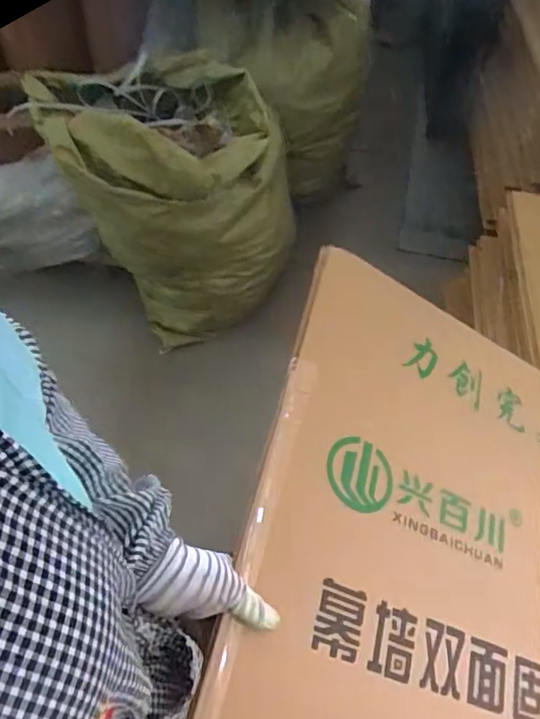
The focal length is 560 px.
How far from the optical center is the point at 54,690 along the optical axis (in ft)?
0.810

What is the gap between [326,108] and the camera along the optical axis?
5.845 feet

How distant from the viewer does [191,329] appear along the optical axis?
189.0 centimetres

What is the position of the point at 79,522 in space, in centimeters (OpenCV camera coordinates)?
(-9.8, 8.4, 28.7)

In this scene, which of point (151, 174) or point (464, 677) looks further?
point (151, 174)

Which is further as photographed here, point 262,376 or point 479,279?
point 262,376

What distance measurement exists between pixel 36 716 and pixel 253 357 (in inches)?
66.01

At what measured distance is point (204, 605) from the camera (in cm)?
50.1

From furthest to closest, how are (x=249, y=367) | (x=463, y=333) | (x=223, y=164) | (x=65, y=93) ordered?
(x=249, y=367), (x=65, y=93), (x=223, y=164), (x=463, y=333)

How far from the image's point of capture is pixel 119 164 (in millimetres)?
1558

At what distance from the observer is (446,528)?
0.684 metres

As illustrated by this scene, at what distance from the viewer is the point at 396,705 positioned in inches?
22.55

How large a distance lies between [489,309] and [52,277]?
1459 mm

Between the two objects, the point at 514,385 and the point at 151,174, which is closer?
the point at 514,385

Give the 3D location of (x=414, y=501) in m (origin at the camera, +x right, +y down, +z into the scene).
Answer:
(0.175, 0.172, 0.676)

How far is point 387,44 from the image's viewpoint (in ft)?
7.556

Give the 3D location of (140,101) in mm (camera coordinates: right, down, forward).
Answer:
(-388, -773, 1677)

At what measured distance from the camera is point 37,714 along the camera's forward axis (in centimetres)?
24.0

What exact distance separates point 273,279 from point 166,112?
592 millimetres

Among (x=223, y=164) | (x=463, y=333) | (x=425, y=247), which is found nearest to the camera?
(x=463, y=333)

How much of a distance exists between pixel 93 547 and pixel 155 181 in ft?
4.495

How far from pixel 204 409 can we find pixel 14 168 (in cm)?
104.1

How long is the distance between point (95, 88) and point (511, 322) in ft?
4.487
